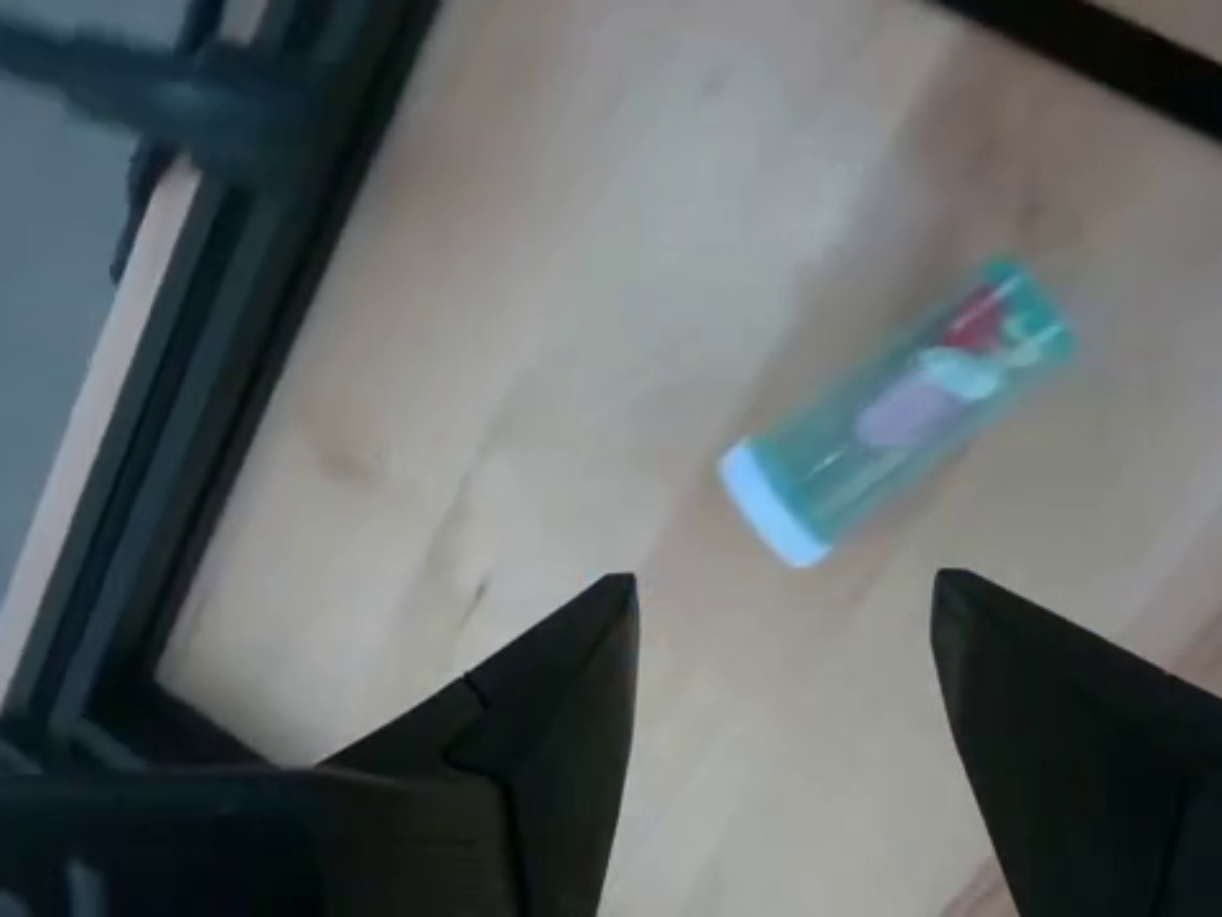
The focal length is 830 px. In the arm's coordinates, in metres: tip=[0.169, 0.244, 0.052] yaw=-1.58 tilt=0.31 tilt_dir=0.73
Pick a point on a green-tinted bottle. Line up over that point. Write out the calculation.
Green-tinted bottle: pixel (892, 439)
Going straight down, the gripper lands at: (814, 544)
Gap right in the picture ≈ 0.014 m
Gap up in the picture ≈ 0.018 m
Picture right, in the arm's axes = (cos(yaw), sin(yaw)) = (cos(-1.58), sin(-1.58)) = (-0.009, -1.000)
Picture up, in the arm's axes = (-sin(yaw), cos(yaw)) = (1.000, -0.009)
Move = gap right × picture right + gap up × picture up = 0.014 × (-0.009, -1.000) + 0.018 × (1.000, -0.009) = (0.018, -0.014) m
Target = tip + move = (0.169, 0.244) + (0.018, -0.014) = (0.187, 0.230) m
Distance to move = √(0.018² + (-0.014)²) = 0.023 m
Lined up before moving (within 0.02 m)? 0.023 ≥ 0.02, so no
